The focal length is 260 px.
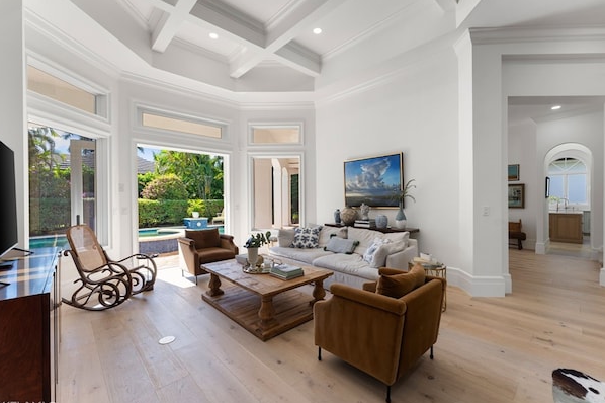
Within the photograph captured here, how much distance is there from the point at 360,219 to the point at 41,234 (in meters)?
4.81

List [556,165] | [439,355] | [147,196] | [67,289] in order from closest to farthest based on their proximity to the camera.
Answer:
[439,355] → [67,289] → [556,165] → [147,196]

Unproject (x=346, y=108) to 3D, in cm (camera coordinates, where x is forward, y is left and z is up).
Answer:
(551, -94, 194)

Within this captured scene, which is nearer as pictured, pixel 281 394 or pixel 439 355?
pixel 281 394

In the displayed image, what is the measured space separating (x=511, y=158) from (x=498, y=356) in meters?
6.51

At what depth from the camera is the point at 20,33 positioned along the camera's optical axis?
2598 mm

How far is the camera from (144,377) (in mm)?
2030

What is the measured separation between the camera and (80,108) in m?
4.06

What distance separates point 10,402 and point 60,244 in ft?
10.8

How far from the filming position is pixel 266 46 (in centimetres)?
417

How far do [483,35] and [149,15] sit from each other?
470 centimetres

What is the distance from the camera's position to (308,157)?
612cm

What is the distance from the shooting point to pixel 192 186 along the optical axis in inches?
442

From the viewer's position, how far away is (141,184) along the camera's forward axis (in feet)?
34.1

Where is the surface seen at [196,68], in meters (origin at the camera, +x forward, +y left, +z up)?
(4.97, 1.95, 2.46)

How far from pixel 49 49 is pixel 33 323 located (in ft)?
12.7

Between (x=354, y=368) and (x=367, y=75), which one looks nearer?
(x=354, y=368)

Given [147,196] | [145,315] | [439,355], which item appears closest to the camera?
[439,355]

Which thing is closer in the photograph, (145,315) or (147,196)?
(145,315)

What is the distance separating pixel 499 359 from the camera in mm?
2120

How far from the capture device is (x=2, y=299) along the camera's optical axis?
1.23 metres

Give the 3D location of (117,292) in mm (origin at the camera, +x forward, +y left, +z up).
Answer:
(3215, 2199, -1083)

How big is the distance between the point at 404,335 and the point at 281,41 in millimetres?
4155
